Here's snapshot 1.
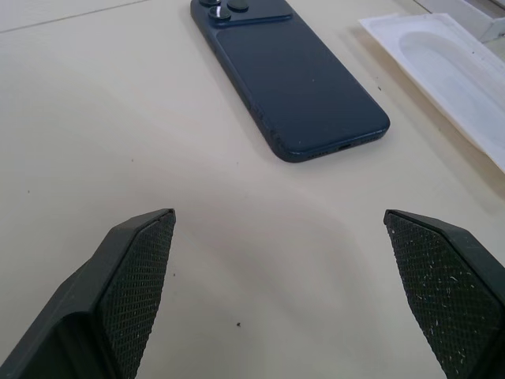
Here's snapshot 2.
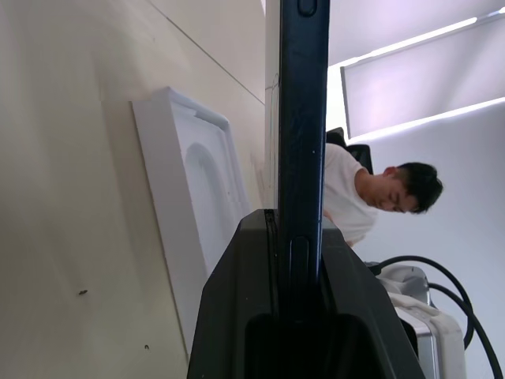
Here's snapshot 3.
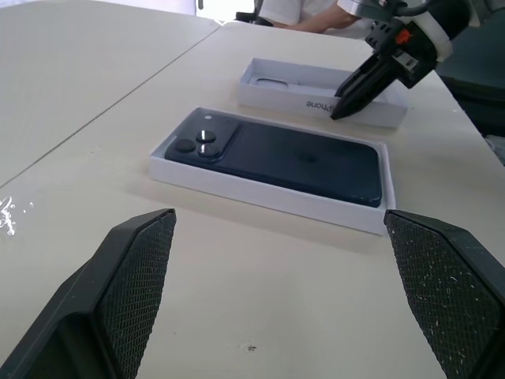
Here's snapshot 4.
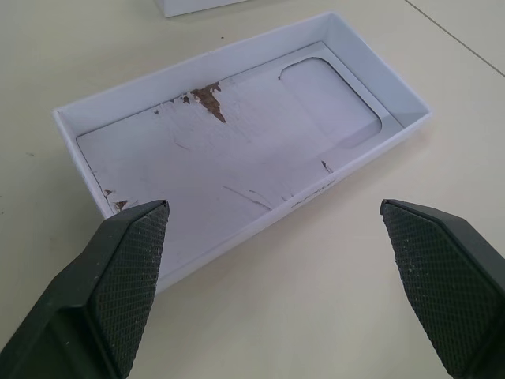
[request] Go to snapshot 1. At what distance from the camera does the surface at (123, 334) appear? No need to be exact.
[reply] 6 centimetres
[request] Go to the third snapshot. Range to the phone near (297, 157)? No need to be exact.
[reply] 24 centimetres
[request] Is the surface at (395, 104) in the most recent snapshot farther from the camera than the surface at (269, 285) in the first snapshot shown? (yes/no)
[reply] Yes
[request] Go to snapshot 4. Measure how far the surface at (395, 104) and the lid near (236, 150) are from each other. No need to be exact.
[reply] 13 centimetres
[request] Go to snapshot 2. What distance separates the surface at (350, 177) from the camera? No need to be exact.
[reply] 101 centimetres
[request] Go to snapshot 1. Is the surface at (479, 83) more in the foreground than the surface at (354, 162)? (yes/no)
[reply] No
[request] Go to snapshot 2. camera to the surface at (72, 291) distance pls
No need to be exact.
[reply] 13 centimetres
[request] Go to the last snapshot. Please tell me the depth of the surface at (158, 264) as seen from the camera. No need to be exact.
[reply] 9 centimetres
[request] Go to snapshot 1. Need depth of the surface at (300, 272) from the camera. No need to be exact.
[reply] 12 centimetres
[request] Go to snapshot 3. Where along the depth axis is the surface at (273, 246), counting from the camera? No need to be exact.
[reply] 20 centimetres
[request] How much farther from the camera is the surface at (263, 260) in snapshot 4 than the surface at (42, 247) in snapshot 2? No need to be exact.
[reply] 5 centimetres
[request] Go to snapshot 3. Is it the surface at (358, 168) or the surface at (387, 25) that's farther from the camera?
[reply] The surface at (387, 25)
